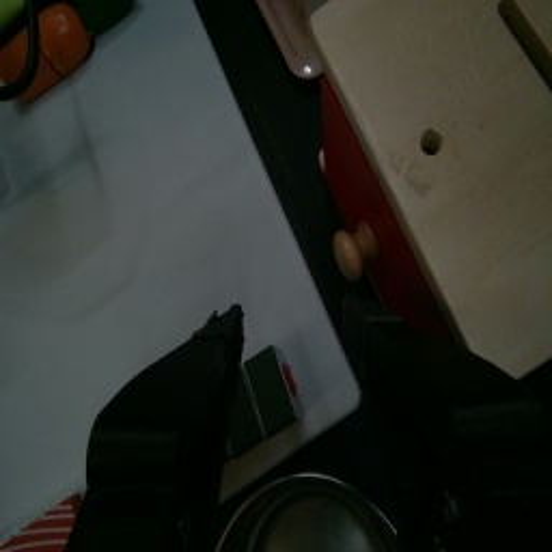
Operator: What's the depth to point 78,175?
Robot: About 29.6 cm
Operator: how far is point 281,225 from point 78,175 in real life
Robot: About 18.6 cm
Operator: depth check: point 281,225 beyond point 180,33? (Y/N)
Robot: N
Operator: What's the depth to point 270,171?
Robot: About 26.9 cm
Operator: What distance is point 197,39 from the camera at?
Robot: About 30.3 cm
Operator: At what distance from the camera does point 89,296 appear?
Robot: About 27.3 cm
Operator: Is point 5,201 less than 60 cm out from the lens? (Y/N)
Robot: Y
